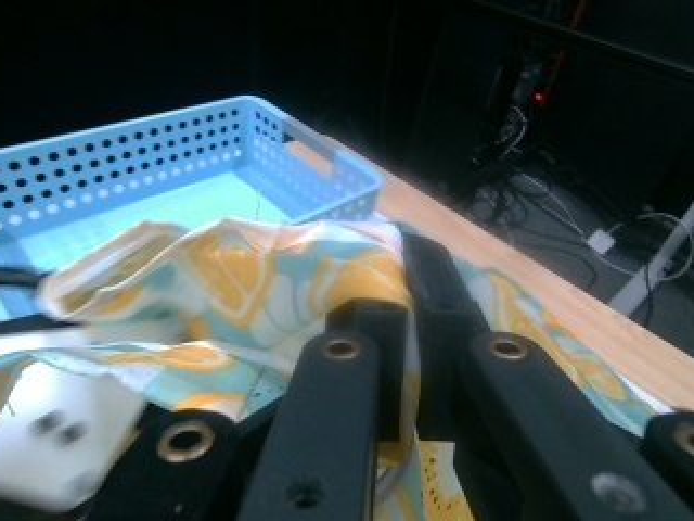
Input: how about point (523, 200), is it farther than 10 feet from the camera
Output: No.
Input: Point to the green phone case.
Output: This photo doesn't show any green phone case.
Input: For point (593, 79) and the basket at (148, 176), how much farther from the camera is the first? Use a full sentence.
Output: The distance from the camera to point (593, 79) minus the distance to the basket at (148, 176) comes out to 4.0 feet.
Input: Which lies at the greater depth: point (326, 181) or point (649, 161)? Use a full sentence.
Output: Of point (326, 181) and point (649, 161), the camera is farther from point (649, 161).
